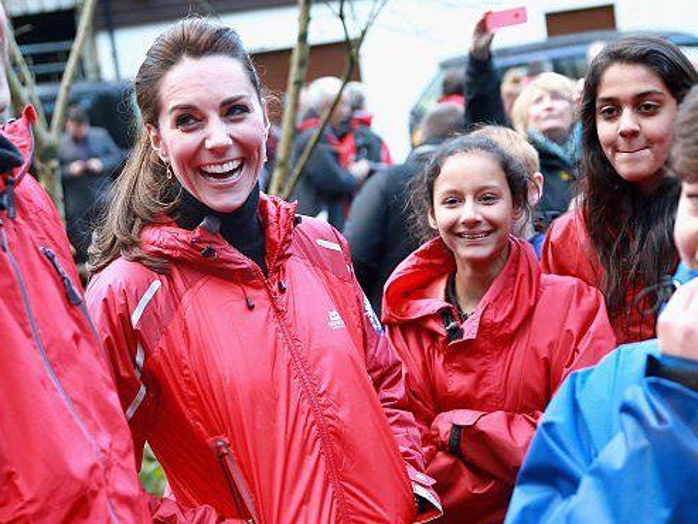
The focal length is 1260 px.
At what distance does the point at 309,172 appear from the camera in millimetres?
9897

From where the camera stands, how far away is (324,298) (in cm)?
359

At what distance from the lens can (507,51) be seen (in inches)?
540

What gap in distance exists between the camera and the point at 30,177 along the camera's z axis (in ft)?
10.2

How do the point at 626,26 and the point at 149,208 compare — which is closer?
the point at 149,208

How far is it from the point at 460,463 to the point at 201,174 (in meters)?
1.14

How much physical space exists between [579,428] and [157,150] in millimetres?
1683

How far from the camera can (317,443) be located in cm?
329

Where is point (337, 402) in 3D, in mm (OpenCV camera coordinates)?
(-30, 374, 3353)

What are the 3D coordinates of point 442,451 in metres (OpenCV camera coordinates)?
(0.28, 0.57, 3.81)

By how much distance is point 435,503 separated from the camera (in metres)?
3.50

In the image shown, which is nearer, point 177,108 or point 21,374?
point 21,374

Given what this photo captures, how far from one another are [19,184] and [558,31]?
1674 centimetres

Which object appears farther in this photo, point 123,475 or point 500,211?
point 500,211

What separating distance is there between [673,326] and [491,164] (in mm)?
2199

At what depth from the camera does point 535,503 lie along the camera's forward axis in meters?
2.54

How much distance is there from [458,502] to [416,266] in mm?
865

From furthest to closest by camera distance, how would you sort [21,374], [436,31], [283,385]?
[436,31] > [283,385] > [21,374]

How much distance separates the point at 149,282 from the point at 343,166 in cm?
729

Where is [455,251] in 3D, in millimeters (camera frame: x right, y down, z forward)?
(357, -36, 4255)

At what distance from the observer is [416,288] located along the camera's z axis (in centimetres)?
428

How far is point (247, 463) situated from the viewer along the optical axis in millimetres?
3272

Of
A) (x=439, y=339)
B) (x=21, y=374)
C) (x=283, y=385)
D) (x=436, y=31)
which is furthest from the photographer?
(x=436, y=31)
